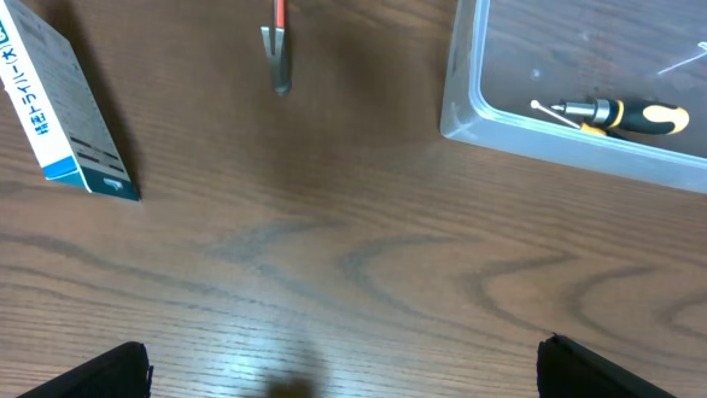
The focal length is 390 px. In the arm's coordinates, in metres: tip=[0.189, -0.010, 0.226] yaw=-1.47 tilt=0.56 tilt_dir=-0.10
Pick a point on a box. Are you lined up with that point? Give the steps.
Box: at (33, 54)
Spot straight below the gripper: (308, 282)
Error right in the picture ≈ -0.186 m
Error up in the picture ≈ 0.152 m
Picture right, in the arm's axes = (cos(yaw), sin(yaw)) = (cos(-1.47), sin(-1.47)) = (0.101, -0.995)
Picture up, in the arm's axes = (-sin(yaw), cos(yaw)) = (0.995, 0.101)
Move = error right × picture right + error up × picture up = -0.186 × (0.101, -0.995) + 0.152 × (0.995, 0.101) = (0.132, 0.200) m
Goal = tip + move = (0.189, -0.010) + (0.132, 0.200) = (0.321, 0.190) m
Distance to move = √(0.132² + 0.200²) = 0.240 m
Lined up (within 0.02 m)? 0.240 ≥ 0.02, so no
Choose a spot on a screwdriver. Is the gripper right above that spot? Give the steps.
Screwdriver: at (644, 116)
Spot straight below the gripper: (308, 282)
Error right in the picture ≈ 0.300 m
Error up in the picture ≈ 0.150 m
Picture right, in the arm's axes = (cos(yaw), sin(yaw)) = (cos(-1.47), sin(-1.47)) = (0.101, -0.995)
Picture up, in the arm's axes = (-sin(yaw), cos(yaw)) = (0.995, 0.101)
Move = error right × picture right + error up × picture up = 0.300 × (0.101, -0.995) + 0.150 × (0.995, 0.101) = (0.180, -0.283) m
Goal = tip + move = (0.189, -0.010) + (0.180, -0.283) = (0.369, -0.293) m
Distance to move = √(0.180² + (-0.283)²) = 0.335 m
Lined up (within 0.02 m)? 0.335 ≥ 0.02, so no
